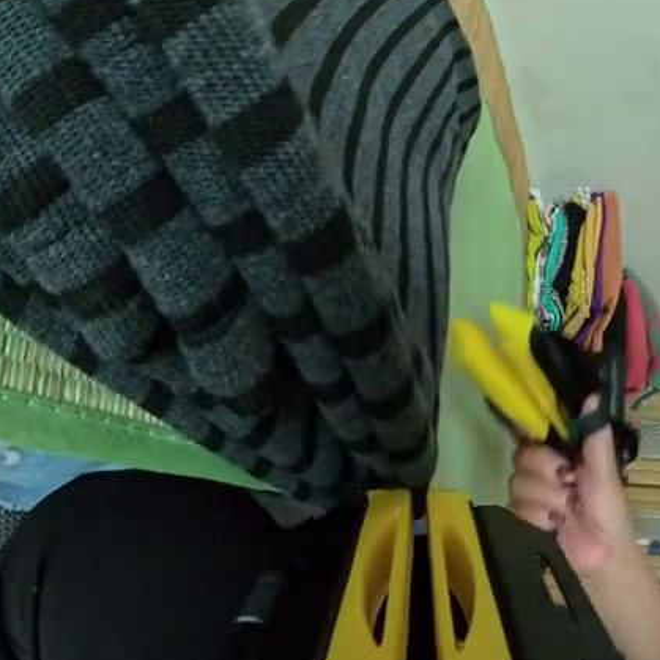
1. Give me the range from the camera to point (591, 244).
97.9 cm.
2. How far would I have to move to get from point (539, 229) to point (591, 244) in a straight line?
14.7 cm.
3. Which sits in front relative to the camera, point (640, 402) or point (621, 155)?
Point (621, 155).
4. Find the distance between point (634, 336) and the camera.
120.3 cm.
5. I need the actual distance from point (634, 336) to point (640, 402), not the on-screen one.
24.4 cm.
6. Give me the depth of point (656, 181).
108.9 cm.
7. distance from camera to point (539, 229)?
108.7 cm.
